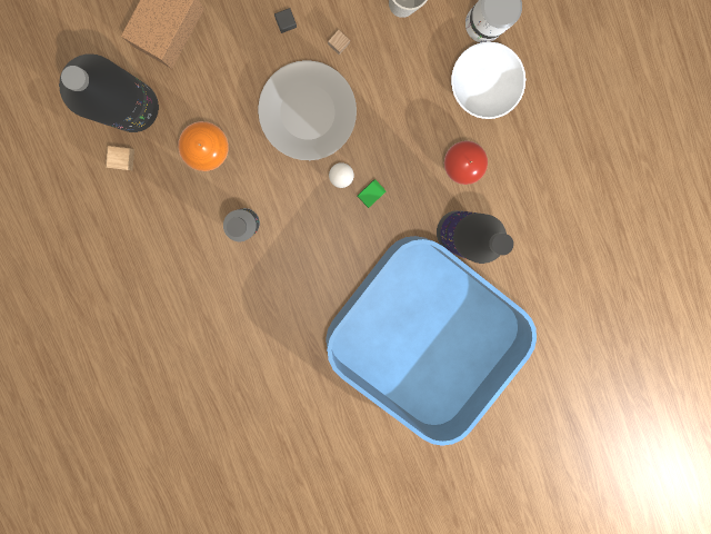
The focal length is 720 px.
Looking at this photo, what's the depth of the bottle @ (107, 94)? (Unit: cm) Just the number. Answer: 97
Okay, the point at (484, 11) versus the bin @ (429, 340): which one's closer to the camera? Answer: point at (484, 11)
What's the spatial distance between the bottle @ (107, 94) and the cube @ (339, 41)? (Unit: cm) Just the number. Answer: 42
Let me know the depth of the point at (216, 152). (Unit: cm) Just the number. Answer: 117
what depth is the block @ (371, 194) at
(Unit: cm) Just the number. Answer: 124
How far off is the block @ (371, 194) from the bin @ (429, 340)? (Unit: cm) Just the number. Answer: 29
